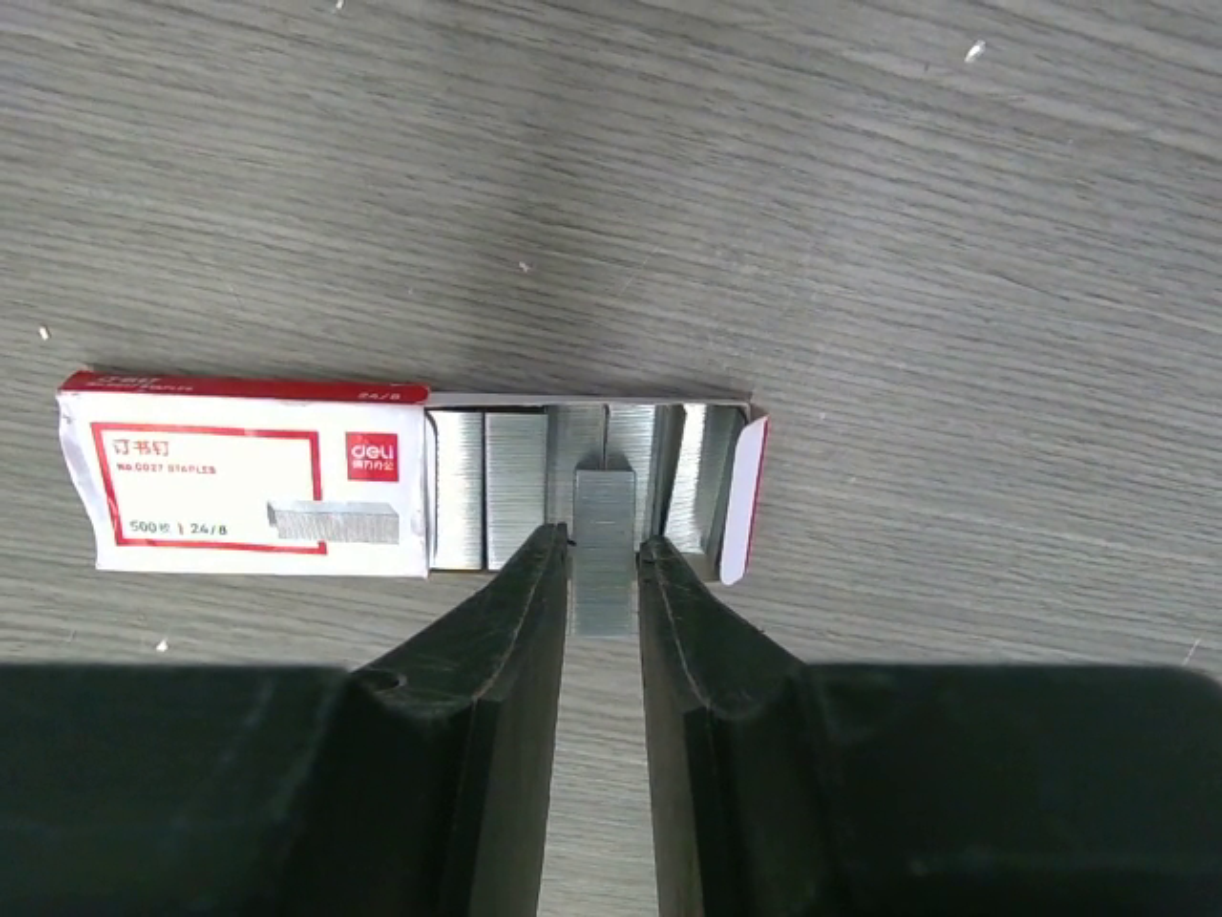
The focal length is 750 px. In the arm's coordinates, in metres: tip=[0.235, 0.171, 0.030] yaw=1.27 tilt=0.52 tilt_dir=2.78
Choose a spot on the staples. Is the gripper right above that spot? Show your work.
Staples: at (604, 526)
Where the gripper would land: (599, 531)
Offset right in the image ≈ 0.001 m
Offset up in the image ≈ 0.001 m
Image right, in the arm's axes = (cos(yaw), sin(yaw)) = (cos(1.27), sin(1.27)) = (0.296, 0.955)
Image up, in the arm's axes = (-sin(yaw), cos(yaw)) = (-0.955, 0.296)
Move = offset right * image right + offset up * image up = 0.001 * (0.296, 0.955) + 0.001 * (-0.955, 0.296) = (-0.001, 0.001) m
Goal = tip + move = (0.235, 0.171) + (-0.001, 0.001) = (0.234, 0.172) m
Length of the move = sqrt((-0.001)^2 + 0.001^2) = 0.001 m
Lined up (within 0.02 m)? 0.001 < 0.02, so yes
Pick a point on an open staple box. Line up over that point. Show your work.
Open staple box: at (249, 476)
Where the gripper would land: (599, 531)
Offset right in the image ≈ -0.069 m
Offset up in the image ≈ 0.014 m
Image right, in the arm's axes = (cos(yaw), sin(yaw)) = (cos(1.27), sin(1.27)) = (0.296, 0.955)
Image up, in the arm's axes = (-sin(yaw), cos(yaw)) = (-0.955, 0.296)
Move = offset right * image right + offset up * image up = -0.069 * (0.296, 0.955) + 0.014 * (-0.955, 0.296) = (-0.034, -0.062) m
Goal = tip + move = (0.235, 0.171) + (-0.034, -0.062) = (0.201, 0.109) m
Length of the move = sqrt((-0.034)^2 + (-0.062)^2) = 0.071 m
Lined up already (within 0.02 m)? 0.071 >= 0.02, so no
